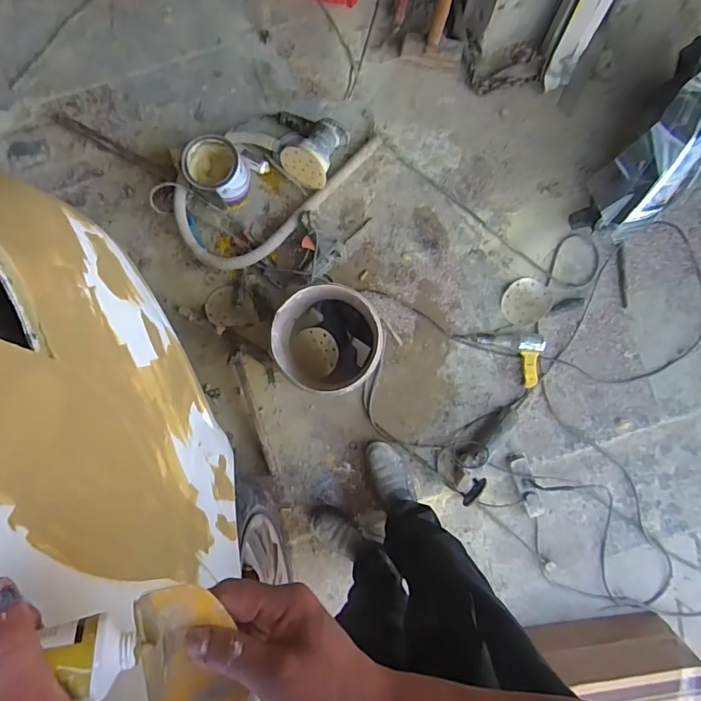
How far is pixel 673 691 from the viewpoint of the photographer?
3.643ft

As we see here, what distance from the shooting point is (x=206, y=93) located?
1348 mm

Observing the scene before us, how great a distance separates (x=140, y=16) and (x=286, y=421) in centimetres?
130.1

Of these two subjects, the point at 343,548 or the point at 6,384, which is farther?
the point at 343,548

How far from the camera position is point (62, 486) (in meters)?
0.46

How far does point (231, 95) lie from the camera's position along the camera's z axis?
1.34 metres

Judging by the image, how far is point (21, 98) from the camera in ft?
4.45

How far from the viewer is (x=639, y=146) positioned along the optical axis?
116.2cm

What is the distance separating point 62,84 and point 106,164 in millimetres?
290

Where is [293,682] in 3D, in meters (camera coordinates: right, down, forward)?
(-0.036, 0.208, 0.283)

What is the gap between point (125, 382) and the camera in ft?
2.06

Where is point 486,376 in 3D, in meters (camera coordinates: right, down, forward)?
(0.391, 0.074, 1.294)

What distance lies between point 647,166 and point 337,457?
1121 millimetres

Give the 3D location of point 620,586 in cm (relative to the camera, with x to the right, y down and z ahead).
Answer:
(76.2, 66.8, 127.4)

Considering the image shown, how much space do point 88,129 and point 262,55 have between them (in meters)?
0.56

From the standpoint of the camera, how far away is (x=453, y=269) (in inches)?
51.79

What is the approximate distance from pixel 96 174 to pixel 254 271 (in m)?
0.57

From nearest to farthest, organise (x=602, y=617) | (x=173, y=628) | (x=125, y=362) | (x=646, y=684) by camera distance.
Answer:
1. (x=173, y=628)
2. (x=125, y=362)
3. (x=646, y=684)
4. (x=602, y=617)

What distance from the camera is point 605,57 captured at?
1.36m

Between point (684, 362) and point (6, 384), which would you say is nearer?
point (6, 384)

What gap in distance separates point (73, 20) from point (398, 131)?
1049mm

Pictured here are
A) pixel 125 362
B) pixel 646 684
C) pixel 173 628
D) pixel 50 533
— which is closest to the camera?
pixel 173 628

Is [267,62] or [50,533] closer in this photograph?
[50,533]
